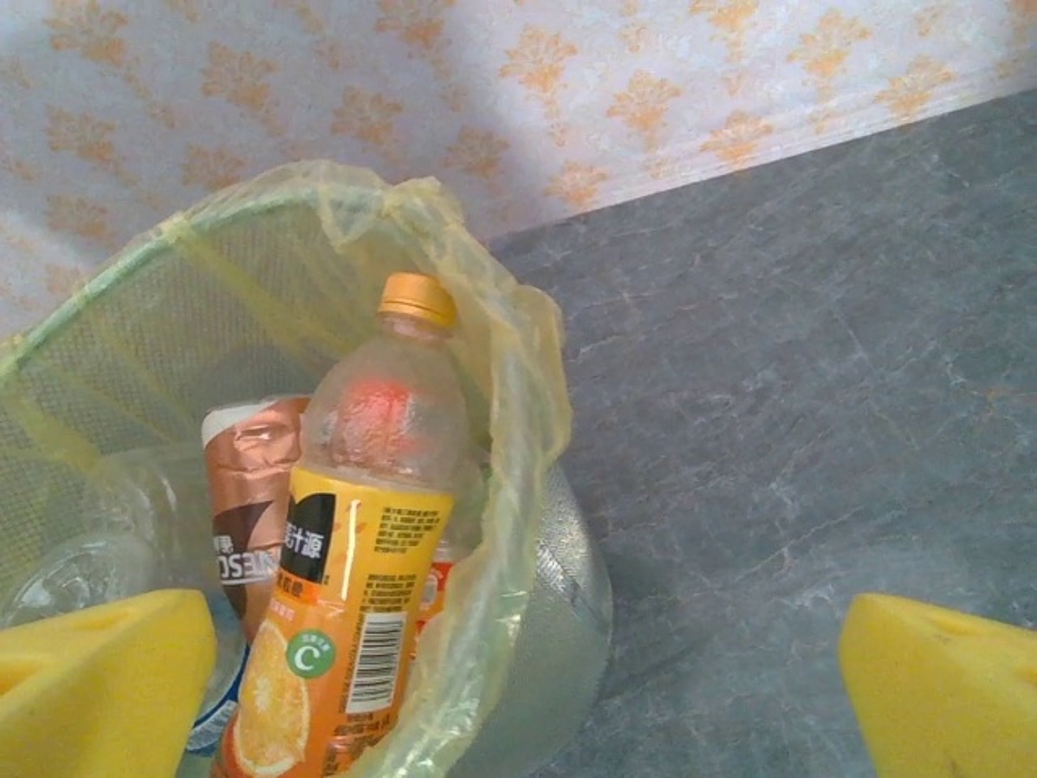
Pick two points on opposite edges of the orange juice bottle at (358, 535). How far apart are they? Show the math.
True span ≈ 5.3 cm
Opposite edges: (288, 517), (431, 554)
Span in the image = √((431 − 288)² + (554 − 517)²) = 148 px
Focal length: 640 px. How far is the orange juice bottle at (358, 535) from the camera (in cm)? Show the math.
Depth = focal length × true span / span in the image = 640 × 5.3 / 148 = 22.9 cm
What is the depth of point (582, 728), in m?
0.391
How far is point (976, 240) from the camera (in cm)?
47.0
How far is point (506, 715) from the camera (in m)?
0.249
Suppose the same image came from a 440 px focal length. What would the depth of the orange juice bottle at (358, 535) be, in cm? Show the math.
Depth = focal length × true span / span in the image = 440 × 5.3 / 148 = 15.8 cm
